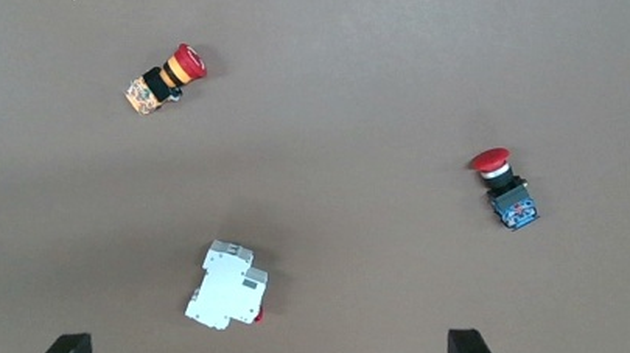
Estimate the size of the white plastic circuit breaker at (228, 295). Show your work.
Physical span ≈ 8.5 cm
Opposite edges: (216, 329), (246, 249)
Apparent span = sqrt((246 - 216)^2 + (329 - 249)^2) = 85 px
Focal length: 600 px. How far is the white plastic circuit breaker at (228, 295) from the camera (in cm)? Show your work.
Depth = focal length * physical span / apparent span = 600 * 8.5 / 85 = 60.0 cm
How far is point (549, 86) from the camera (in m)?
0.614
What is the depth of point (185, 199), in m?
0.624
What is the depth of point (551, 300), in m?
0.636
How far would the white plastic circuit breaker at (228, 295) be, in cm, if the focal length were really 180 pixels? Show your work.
Depth = focal length * physical span / apparent span = 180 * 8.5 / 85 = 18.0 cm
